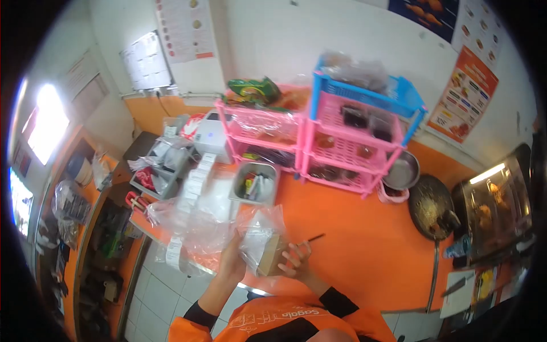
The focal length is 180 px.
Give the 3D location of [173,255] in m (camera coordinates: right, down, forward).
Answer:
(-0.379, 0.305, 0.503)

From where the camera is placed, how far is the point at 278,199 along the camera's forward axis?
0.658 metres

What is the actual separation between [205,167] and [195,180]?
7.2 centimetres

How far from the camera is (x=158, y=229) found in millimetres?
588

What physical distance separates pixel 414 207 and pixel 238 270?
76.7 centimetres

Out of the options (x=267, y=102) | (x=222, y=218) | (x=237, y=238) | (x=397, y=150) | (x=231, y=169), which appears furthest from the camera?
(x=231, y=169)

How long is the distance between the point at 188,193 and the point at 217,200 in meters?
0.135

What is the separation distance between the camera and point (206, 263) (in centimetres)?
53.6

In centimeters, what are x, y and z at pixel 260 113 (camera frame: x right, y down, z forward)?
(-4.9, -17.2, 49.4)

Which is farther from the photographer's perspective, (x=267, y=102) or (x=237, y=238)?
(x=267, y=102)

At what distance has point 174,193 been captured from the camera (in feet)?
2.345

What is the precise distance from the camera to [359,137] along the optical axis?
48.7 cm

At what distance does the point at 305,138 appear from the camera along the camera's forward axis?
0.525 m

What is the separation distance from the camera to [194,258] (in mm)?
526

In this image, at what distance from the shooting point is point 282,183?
28.53 inches

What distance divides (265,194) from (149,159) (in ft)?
1.865

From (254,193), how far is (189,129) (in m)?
0.472

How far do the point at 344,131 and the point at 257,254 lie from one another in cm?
43.1

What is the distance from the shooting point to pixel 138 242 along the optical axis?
113.6 cm

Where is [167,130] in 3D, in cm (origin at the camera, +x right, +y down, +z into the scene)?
(-58.7, -22.4, 77.9)

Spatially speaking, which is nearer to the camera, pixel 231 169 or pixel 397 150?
pixel 397 150

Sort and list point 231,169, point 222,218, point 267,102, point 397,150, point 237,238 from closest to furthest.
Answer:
point 237,238 → point 397,150 → point 267,102 → point 222,218 → point 231,169
